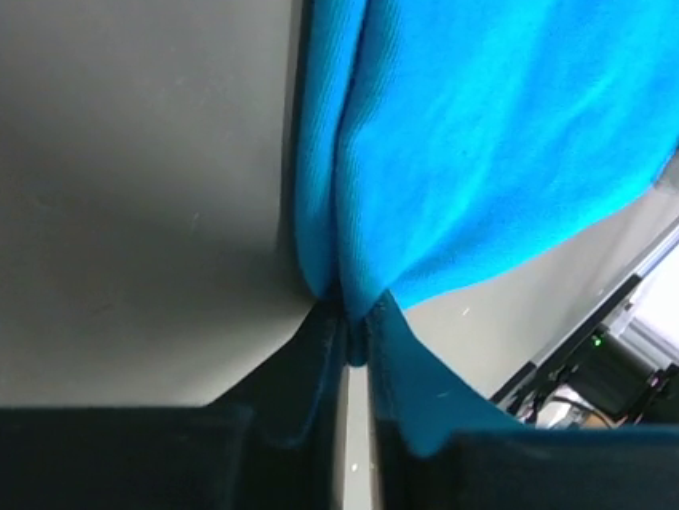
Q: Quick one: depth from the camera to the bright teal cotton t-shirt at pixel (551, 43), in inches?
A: I'd say 4.9 in.
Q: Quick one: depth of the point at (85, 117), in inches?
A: I'd say 2.8 in.
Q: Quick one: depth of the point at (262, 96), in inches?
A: I'd say 3.5 in.
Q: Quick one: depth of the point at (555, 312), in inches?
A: I'd say 16.1 in.
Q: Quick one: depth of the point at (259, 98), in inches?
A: I'd say 3.5 in.
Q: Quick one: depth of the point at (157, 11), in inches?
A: I'd say 2.7 in.
